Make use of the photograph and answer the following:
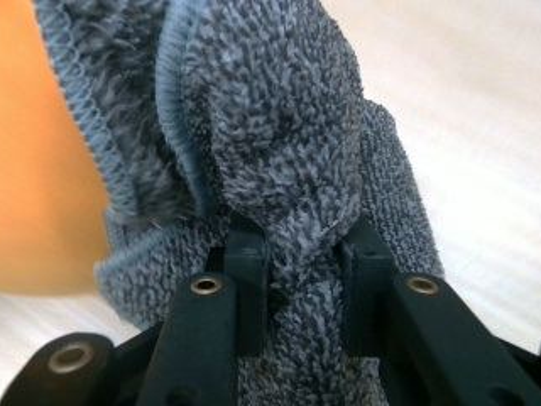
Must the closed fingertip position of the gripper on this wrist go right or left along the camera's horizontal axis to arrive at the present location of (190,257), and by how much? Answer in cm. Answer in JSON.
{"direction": "left", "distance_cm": 2.6}

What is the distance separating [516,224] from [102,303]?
0.646 feet

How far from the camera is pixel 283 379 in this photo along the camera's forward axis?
3.12 inches

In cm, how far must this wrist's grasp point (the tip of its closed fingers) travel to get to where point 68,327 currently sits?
11.4

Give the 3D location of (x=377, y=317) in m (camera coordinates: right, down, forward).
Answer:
(0.022, 0.023, 0.075)

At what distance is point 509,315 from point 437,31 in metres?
0.164

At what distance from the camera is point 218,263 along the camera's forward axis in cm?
8.3

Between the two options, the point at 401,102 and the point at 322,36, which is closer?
the point at 322,36

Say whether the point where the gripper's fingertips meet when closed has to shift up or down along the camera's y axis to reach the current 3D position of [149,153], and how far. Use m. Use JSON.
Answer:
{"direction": "up", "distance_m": 0.017}

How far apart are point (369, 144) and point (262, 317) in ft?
0.176

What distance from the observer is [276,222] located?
7.7 centimetres

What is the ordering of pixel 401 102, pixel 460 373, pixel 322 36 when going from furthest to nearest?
pixel 401 102, pixel 322 36, pixel 460 373

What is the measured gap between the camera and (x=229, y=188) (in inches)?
3.03

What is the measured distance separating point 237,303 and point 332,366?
27 millimetres

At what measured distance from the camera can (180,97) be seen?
0.231 feet

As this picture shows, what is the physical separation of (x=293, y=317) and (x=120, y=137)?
5.1 centimetres

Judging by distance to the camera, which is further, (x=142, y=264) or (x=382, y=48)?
(x=382, y=48)

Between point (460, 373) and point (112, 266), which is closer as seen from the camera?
point (460, 373)

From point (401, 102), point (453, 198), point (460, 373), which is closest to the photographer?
point (460, 373)

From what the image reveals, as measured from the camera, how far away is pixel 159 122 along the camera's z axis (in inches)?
2.96

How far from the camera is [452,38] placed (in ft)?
0.723

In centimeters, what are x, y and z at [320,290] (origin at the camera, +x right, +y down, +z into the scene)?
(1.0, 1.8, 7.7)

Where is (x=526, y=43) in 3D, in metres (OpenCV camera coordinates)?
(0.152, -0.095, 0.220)

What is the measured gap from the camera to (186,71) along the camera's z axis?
67 mm

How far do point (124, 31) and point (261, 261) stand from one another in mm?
50

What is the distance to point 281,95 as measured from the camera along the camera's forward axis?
0.068 metres

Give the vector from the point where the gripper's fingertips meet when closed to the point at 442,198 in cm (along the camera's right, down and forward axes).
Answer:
(7.8, -0.9, 7.0)
